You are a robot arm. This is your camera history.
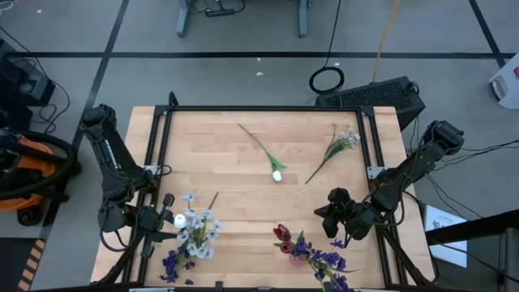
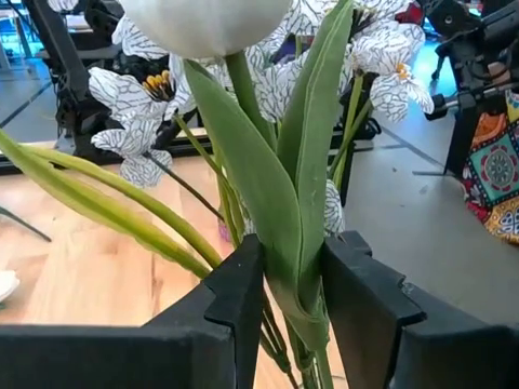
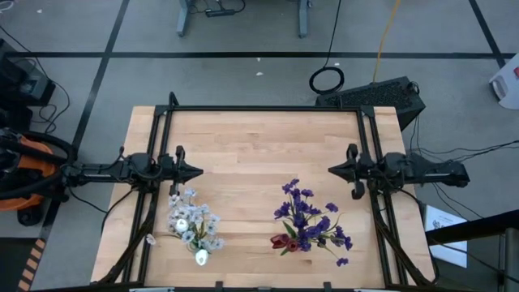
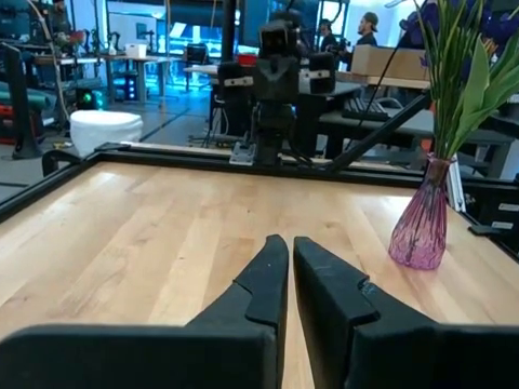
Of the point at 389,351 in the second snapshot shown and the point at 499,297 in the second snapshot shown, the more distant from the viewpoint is the point at 499,297 in the second snapshot shown.
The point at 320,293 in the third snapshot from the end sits 10.7 centimetres from the camera.
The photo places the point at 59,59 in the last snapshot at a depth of 416.0 centimetres.
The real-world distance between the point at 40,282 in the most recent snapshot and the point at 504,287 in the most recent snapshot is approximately 54.7 centimetres.
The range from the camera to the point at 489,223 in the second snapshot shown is 215.7 centimetres.
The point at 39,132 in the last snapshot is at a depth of 365.9 centimetres.
